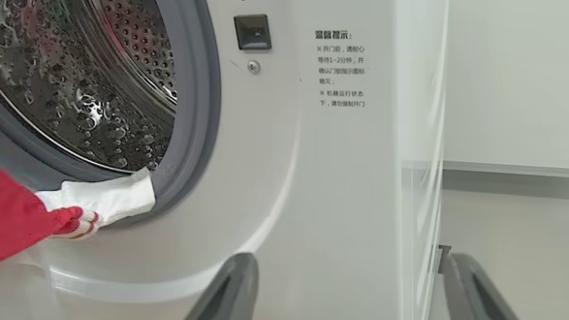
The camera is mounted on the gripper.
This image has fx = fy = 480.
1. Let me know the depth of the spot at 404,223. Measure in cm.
33
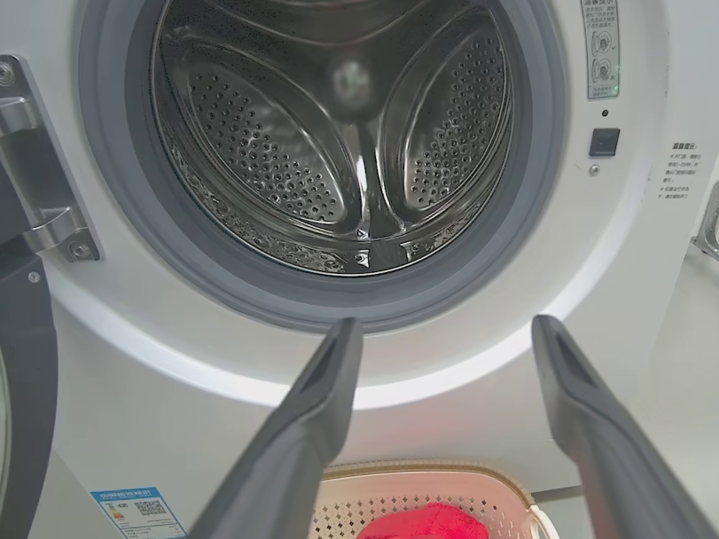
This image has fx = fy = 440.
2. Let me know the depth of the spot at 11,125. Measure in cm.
27
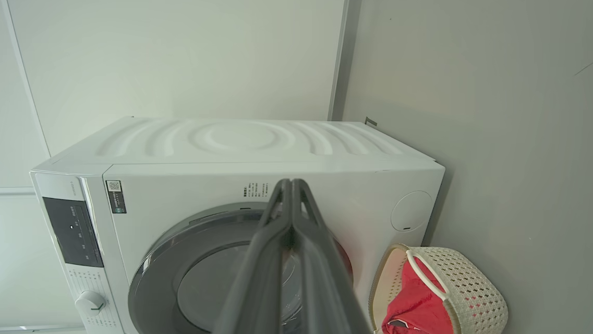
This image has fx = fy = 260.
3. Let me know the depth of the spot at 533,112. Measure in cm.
38
